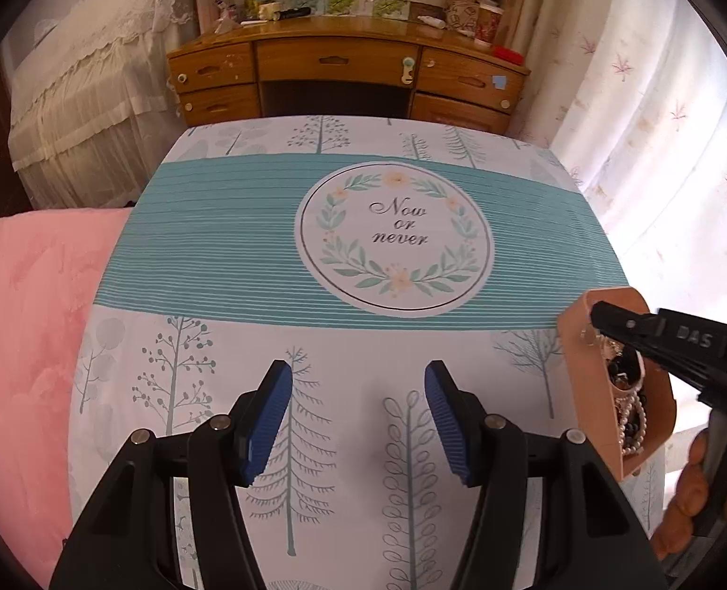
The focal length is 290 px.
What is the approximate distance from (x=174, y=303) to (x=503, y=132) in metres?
1.035

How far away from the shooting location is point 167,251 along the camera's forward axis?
25.0cm

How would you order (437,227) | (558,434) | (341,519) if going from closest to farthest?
(341,519) < (558,434) < (437,227)

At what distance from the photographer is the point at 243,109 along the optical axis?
0.791 metres

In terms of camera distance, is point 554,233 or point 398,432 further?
point 554,233

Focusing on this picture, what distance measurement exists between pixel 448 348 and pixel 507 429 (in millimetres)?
158

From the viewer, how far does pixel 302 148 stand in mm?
338

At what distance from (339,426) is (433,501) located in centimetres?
9.1

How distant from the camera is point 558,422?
194mm

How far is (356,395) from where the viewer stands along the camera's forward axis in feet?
0.663

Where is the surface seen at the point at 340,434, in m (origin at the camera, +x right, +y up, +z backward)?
(-0.016, -0.098, -0.187)

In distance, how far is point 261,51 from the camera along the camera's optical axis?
23.85 inches

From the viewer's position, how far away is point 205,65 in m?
0.611

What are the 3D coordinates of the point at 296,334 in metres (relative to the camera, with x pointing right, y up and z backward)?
(-0.052, -0.031, -0.221)

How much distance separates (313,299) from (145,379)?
0.168 metres

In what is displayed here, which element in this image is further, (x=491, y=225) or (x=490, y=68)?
(x=490, y=68)

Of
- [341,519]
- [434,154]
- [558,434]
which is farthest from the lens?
[434,154]

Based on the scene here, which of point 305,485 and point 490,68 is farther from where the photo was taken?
point 490,68

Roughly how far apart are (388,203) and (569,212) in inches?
10.87

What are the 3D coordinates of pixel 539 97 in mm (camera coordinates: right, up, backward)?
(511, 564, -570)

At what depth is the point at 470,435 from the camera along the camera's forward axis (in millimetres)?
70

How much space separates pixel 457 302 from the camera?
24.5cm

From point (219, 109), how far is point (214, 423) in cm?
109.8
